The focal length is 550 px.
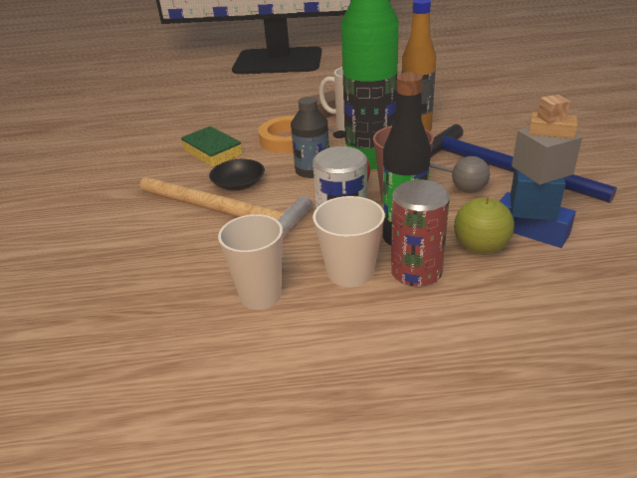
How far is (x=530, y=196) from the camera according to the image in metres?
0.711

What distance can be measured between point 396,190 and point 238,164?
387mm

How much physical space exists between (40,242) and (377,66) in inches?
22.56

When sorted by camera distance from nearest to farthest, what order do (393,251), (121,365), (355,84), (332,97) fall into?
(121,365), (393,251), (355,84), (332,97)

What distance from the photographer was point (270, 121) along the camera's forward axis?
1.070m

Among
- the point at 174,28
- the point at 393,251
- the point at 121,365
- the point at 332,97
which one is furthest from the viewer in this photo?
the point at 174,28

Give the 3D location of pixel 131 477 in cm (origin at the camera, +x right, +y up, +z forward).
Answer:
(-17.2, -22.0, 50.9)

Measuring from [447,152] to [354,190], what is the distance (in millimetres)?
303

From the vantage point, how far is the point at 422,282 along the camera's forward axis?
0.685 meters

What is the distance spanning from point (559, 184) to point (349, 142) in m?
0.362

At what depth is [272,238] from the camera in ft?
2.220

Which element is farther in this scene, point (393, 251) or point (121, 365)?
point (393, 251)

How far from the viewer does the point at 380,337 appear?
0.631 metres

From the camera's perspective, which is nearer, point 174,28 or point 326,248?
point 326,248

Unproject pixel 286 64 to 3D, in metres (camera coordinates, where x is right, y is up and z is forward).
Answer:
(-0.081, 0.436, 1.379)

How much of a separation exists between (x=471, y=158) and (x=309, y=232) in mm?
272

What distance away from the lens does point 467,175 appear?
830 millimetres

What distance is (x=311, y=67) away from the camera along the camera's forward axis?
135.0 cm

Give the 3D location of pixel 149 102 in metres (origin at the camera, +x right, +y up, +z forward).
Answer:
(-0.384, 0.311, 1.256)

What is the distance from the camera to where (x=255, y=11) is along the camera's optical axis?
1354 mm

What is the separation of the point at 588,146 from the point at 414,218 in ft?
1.669

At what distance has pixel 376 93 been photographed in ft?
2.836

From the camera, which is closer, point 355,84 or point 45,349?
point 45,349
